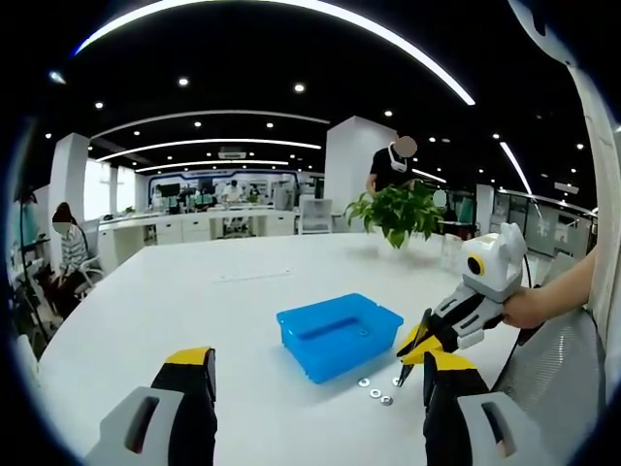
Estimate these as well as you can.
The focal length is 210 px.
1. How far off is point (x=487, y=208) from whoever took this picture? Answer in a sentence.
Its depth is about 4.39 m.
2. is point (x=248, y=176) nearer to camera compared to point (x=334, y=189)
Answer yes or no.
no
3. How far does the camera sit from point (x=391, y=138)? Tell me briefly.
3.04 m, roughly.
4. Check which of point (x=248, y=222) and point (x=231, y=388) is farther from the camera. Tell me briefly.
Point (x=248, y=222), I'd say.
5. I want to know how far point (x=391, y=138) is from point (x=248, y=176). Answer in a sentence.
I get 3.62 m.
